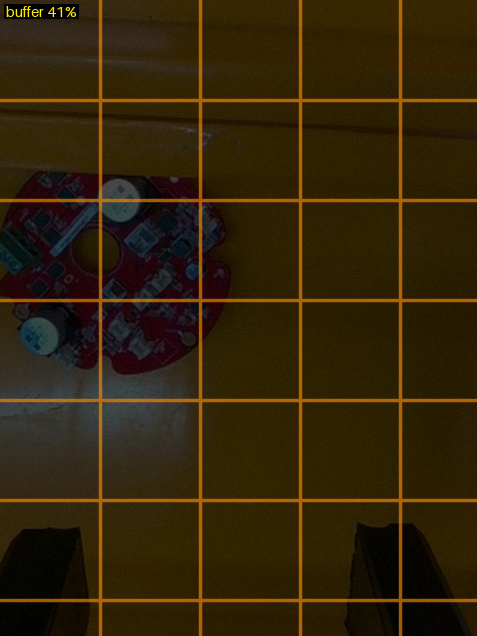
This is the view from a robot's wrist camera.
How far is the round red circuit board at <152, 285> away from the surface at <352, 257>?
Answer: 0.081 m
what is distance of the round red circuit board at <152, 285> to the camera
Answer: 0.225 m
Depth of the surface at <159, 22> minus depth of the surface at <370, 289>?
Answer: -0.053 m
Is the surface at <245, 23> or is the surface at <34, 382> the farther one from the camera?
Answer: the surface at <34, 382>
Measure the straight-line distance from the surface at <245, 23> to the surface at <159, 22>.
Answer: 0.030 m
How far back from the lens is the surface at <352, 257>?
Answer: 0.243 m
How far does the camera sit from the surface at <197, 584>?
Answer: 0.334 m
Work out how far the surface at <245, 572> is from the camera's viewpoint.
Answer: 0.331 m
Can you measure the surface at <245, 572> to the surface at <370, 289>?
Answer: 0.174 m
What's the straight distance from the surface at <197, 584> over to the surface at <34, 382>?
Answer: 0.148 m
